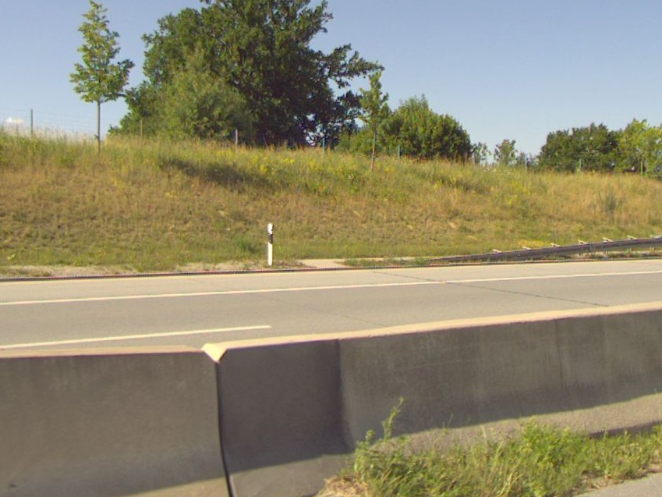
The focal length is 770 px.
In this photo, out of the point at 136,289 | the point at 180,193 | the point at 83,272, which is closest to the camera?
the point at 136,289

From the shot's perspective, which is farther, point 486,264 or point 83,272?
point 486,264

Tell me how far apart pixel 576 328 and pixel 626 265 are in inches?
650

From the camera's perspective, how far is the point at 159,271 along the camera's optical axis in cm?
1606

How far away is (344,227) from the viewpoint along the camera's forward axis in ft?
82.1

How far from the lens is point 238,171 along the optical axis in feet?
87.0

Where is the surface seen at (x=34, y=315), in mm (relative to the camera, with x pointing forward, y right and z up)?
(10120, -3991, -869)

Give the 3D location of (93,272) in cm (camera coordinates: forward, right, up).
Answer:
(1595, -503, -50)

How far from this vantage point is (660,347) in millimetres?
5906

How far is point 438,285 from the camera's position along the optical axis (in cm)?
1476

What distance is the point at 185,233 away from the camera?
21367mm

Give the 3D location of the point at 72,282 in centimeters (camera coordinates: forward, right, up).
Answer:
(1377, -473, -59)

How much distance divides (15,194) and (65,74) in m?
6.16

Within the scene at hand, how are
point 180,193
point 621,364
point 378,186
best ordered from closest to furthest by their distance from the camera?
point 621,364, point 180,193, point 378,186

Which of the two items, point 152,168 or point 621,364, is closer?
point 621,364

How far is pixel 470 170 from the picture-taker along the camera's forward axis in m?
34.0

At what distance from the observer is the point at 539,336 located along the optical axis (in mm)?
5237

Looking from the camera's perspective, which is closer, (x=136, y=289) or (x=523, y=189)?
(x=136, y=289)

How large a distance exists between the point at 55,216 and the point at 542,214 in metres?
19.6

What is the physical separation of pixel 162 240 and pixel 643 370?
16377 mm

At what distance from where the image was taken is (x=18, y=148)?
2309 cm

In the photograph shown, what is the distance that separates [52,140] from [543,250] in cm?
1643

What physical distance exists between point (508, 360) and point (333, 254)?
1659 cm
